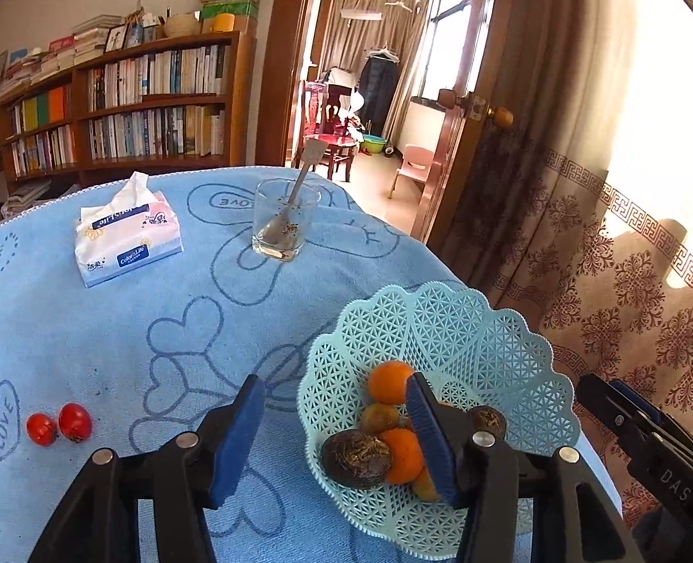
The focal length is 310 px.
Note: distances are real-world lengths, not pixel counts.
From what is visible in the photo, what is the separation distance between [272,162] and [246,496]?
1.36 metres

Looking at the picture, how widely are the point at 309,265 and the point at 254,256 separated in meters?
0.07

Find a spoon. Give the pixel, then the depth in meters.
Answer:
[285, 221], 0.315 meters

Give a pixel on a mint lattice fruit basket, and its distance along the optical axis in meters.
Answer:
(478, 341), 0.255 meters

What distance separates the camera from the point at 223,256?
1.061 ft

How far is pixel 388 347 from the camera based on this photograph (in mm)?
251

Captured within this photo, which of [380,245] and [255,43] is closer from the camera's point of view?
[380,245]

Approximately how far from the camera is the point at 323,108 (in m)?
2.63

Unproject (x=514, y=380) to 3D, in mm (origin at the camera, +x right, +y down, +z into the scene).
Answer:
(149, 84, 231)

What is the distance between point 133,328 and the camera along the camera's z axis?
8.86 inches

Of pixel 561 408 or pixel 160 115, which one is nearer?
pixel 561 408

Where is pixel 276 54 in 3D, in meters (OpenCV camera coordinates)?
(-0.279, -0.954, 0.996)

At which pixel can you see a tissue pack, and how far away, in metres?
(126, 231), 0.260 metres

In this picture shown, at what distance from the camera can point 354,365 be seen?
9.06 inches

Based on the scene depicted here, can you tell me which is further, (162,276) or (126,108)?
(126,108)

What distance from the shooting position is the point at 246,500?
0.15 meters

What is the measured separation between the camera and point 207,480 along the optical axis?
0.06m

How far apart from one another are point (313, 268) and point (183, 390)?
0.19 m

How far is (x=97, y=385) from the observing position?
6.94 inches

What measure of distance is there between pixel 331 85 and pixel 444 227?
100.77 inches
